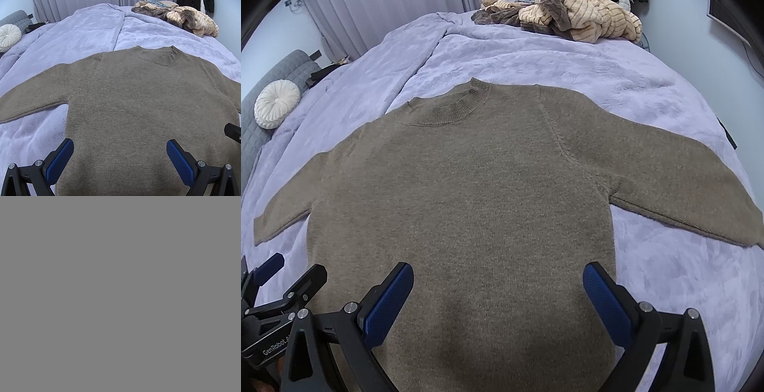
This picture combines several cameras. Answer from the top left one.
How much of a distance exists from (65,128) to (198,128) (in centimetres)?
24.3

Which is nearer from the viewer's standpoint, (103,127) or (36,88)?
(103,127)

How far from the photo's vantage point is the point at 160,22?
0.489 m

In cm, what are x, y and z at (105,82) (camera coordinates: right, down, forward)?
(-3.1, -3.3, 23.0)

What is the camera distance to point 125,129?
17.5cm

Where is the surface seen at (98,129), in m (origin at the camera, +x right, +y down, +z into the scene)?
(-0.037, 0.051, 0.175)

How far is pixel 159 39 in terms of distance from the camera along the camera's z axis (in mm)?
347

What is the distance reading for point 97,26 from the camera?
491mm

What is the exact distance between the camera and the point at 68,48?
348 mm

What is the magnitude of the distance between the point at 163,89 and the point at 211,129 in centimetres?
13.4

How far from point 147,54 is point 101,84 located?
0.531 ft

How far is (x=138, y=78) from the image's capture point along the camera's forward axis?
23.4 centimetres

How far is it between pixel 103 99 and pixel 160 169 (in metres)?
0.157

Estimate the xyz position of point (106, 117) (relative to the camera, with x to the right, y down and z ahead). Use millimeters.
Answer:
(-25, 33, 188)

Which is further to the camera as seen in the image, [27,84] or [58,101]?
[27,84]

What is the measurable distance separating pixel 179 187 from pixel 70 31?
0.694 metres

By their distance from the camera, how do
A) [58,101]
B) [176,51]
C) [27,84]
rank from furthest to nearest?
1. [176,51]
2. [27,84]
3. [58,101]

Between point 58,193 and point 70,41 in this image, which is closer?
point 58,193

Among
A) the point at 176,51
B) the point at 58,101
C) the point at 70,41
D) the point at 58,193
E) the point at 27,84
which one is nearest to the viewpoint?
the point at 58,193

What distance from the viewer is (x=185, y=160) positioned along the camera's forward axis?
65mm

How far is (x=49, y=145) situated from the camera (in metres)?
0.161

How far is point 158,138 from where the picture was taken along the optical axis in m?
0.163
